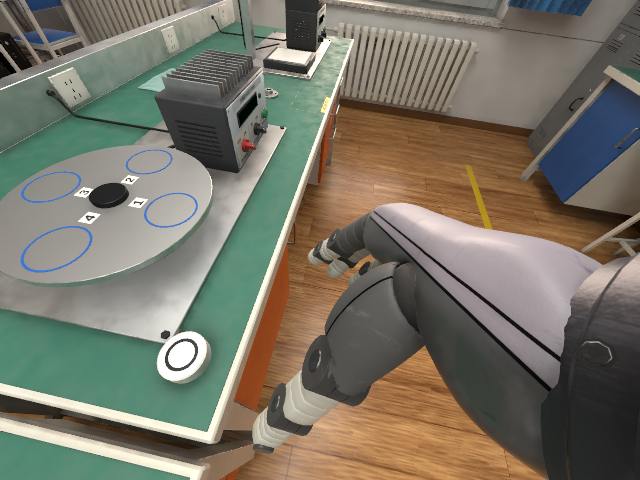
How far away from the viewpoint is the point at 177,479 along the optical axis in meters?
0.267

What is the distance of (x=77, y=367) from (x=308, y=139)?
66.2cm

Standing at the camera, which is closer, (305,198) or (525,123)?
(305,198)

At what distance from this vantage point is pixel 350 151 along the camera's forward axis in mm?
2162

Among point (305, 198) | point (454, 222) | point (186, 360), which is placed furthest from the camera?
point (305, 198)

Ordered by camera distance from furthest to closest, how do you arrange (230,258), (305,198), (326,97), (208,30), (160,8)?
(160,8)
(305,198)
(208,30)
(326,97)
(230,258)

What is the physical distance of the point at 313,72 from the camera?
1.004 m

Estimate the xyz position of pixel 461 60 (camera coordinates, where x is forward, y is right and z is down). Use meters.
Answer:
(2.123, 1.224, -1.553)

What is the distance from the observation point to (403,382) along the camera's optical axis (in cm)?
107.7

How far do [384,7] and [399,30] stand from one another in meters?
0.218

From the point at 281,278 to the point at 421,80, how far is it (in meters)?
2.475

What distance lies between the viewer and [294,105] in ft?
2.728

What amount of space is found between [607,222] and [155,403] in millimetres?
2842

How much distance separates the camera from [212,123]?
0.484 m

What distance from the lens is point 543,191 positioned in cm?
202.1

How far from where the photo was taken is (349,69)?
2.320 meters

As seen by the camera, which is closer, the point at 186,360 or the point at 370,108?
the point at 186,360

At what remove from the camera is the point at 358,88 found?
253.3 centimetres

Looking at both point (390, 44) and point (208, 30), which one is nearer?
point (208, 30)

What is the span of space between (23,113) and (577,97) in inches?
128.60

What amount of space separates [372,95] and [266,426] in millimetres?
2880

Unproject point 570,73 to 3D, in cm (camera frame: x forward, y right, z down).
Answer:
(214.6, 219.1, -145.6)

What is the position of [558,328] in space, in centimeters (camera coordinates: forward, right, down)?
(4.0, 3.9, 1.5)
